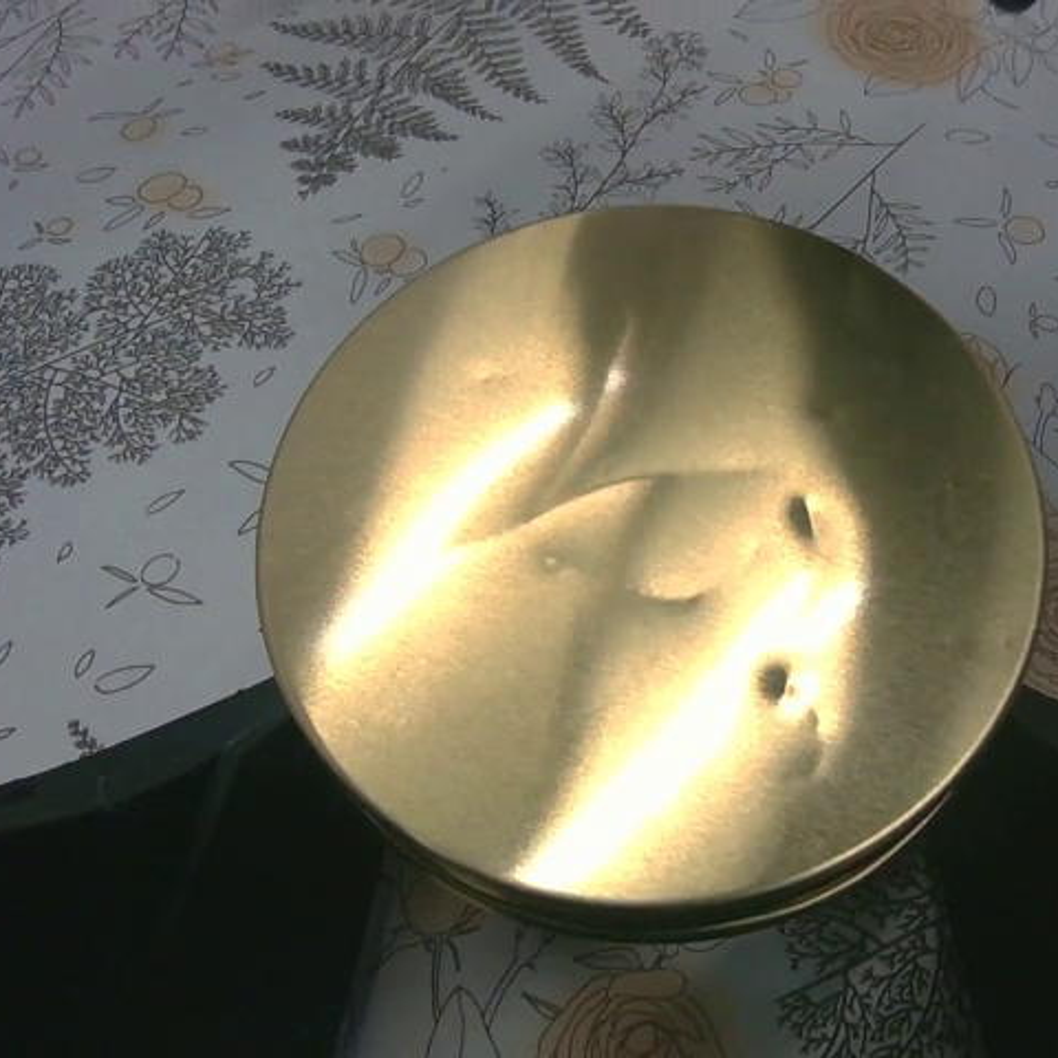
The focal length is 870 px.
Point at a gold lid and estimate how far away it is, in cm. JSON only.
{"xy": [651, 556], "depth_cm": 8.8}
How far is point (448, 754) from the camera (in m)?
0.08
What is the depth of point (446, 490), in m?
0.09
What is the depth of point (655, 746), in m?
0.08
